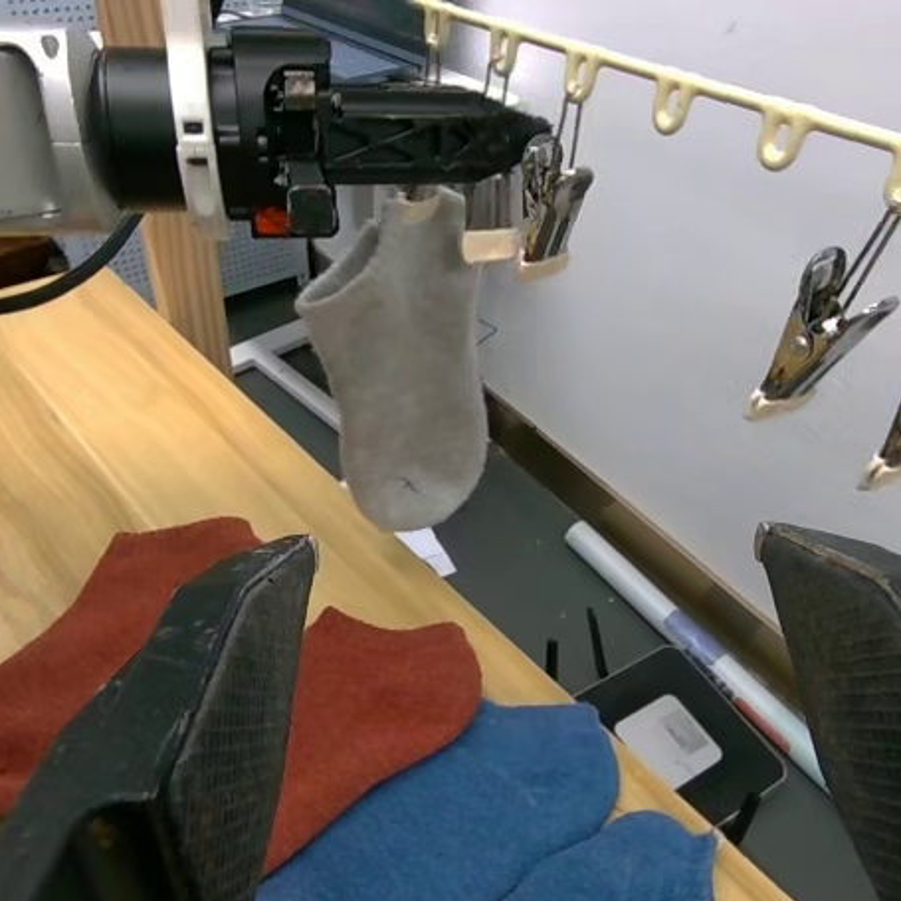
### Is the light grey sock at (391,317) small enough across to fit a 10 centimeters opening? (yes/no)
Yes.

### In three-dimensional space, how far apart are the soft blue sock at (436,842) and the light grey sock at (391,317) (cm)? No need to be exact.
21

